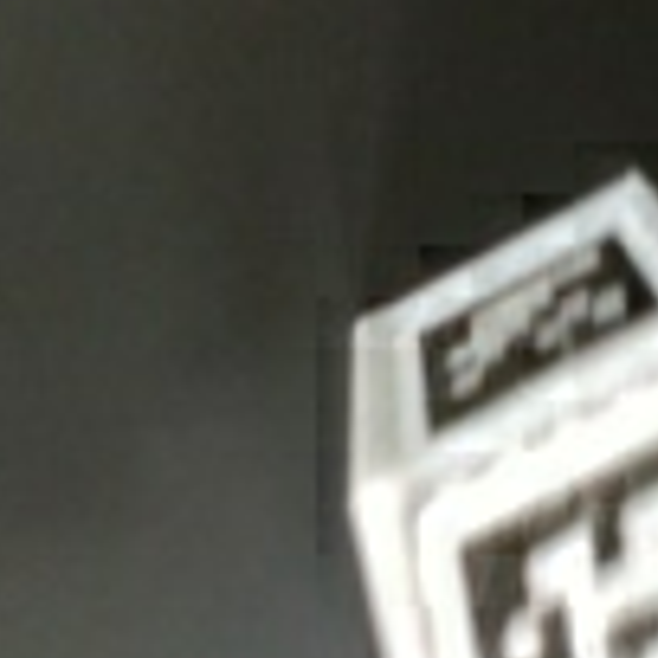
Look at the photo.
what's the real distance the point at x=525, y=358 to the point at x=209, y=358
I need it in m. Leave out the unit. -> 0.04
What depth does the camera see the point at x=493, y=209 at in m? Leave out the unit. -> 0.10
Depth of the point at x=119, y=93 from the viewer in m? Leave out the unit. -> 0.10
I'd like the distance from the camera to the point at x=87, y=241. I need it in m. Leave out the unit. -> 0.10
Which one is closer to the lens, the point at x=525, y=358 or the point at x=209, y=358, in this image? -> point at x=525, y=358
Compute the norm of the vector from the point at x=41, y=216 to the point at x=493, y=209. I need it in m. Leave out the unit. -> 0.04
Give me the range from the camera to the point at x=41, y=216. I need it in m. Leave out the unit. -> 0.10
